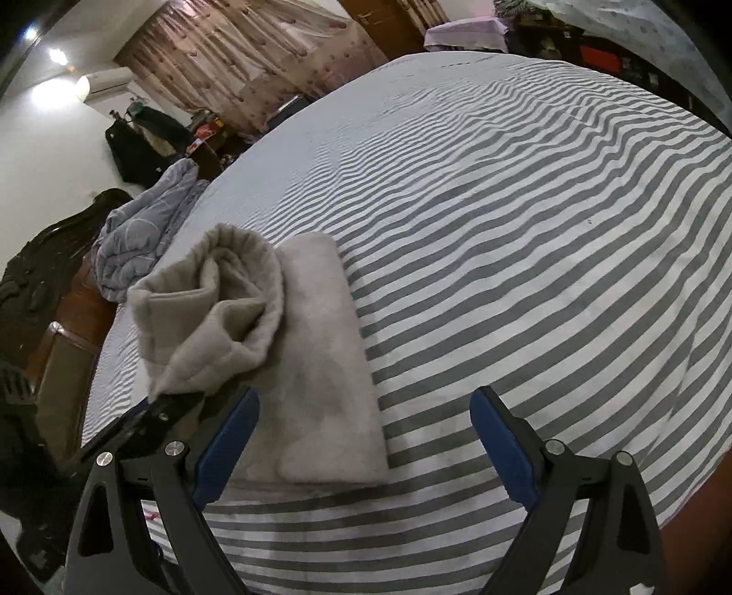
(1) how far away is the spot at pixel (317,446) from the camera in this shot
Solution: The spot at pixel (317,446) sits about 5.4 in away.
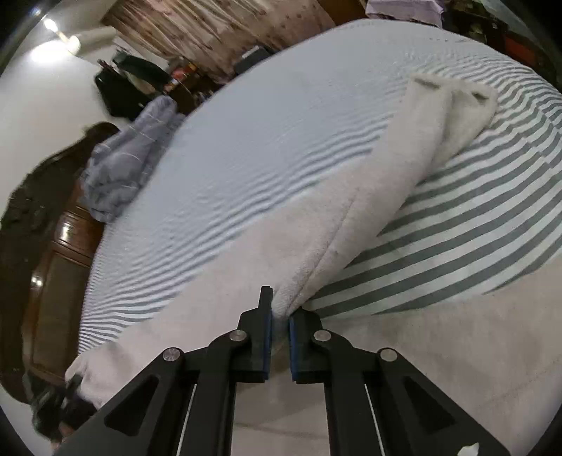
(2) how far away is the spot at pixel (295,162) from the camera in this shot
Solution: The spot at pixel (295,162) sits about 10.5 in away.
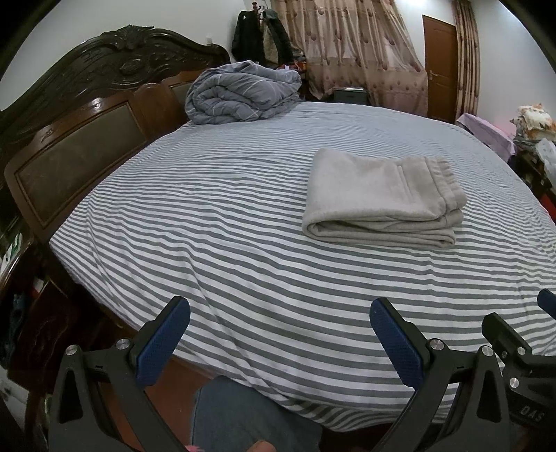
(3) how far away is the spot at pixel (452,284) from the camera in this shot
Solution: The spot at pixel (452,284) sits about 9.0 in away.
